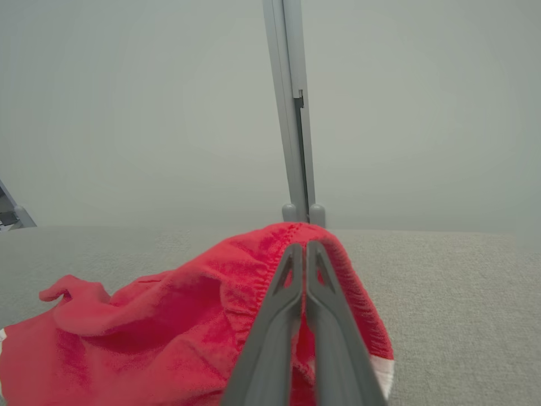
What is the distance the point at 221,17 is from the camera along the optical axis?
22.59 inches

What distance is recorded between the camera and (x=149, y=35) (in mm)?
630

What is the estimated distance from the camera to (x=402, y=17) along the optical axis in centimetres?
47.9

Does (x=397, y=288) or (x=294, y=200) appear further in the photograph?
(x=294, y=200)

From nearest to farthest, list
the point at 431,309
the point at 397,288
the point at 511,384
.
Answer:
the point at 511,384 < the point at 431,309 < the point at 397,288

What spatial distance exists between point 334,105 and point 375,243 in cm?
35.3

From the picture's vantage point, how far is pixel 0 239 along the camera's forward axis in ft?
1.707

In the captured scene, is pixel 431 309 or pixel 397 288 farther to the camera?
pixel 397 288

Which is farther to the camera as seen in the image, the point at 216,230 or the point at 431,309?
the point at 216,230

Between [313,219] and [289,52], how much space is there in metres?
0.372

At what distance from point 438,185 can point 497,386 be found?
50.4cm

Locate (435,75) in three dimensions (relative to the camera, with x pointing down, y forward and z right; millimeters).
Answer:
(-236, 499, 304)

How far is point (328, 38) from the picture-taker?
1.742ft

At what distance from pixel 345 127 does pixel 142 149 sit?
52.0cm

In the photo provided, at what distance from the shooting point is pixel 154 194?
32.70 inches

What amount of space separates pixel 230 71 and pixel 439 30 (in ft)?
1.328

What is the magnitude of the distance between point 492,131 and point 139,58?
75.5 cm

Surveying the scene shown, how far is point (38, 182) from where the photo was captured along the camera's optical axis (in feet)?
3.089

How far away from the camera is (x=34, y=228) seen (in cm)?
54.8

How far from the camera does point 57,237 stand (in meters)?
0.483

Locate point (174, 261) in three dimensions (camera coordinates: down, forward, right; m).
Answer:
(0.073, 0.349, -0.117)

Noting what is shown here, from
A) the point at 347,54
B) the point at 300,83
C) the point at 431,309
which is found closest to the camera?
the point at 431,309

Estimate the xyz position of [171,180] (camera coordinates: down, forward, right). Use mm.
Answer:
(-59, 792, -268)
